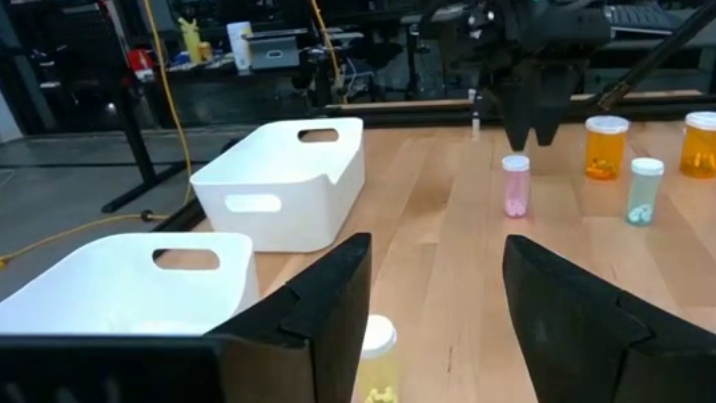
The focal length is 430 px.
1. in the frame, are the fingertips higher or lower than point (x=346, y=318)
higher
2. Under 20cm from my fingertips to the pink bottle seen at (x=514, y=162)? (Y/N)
N
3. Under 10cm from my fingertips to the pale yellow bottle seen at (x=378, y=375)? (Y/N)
N
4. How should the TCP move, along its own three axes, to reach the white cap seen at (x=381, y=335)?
2.2cm to the left; 11.0cm down; 10.2cm forward
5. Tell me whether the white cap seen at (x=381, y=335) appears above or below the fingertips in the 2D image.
below
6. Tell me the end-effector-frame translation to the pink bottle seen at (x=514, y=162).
10.5cm to the right; 7.9cm down; 32.8cm forward
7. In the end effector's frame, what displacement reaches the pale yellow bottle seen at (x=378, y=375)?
2.4cm to the left; 13.6cm down; 9.9cm forward
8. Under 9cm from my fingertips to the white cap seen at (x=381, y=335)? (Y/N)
N
